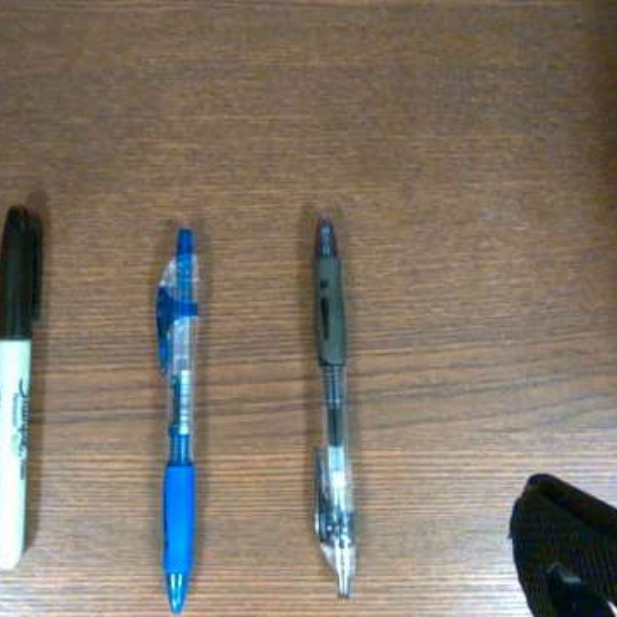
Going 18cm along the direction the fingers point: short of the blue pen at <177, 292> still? No
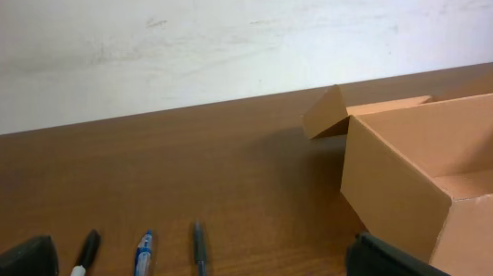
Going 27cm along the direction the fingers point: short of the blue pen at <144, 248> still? No
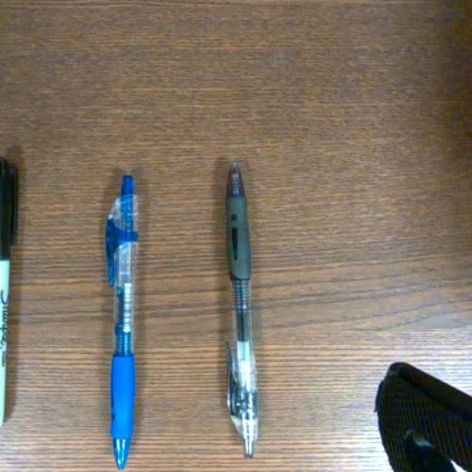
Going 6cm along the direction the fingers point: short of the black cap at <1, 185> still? Yes
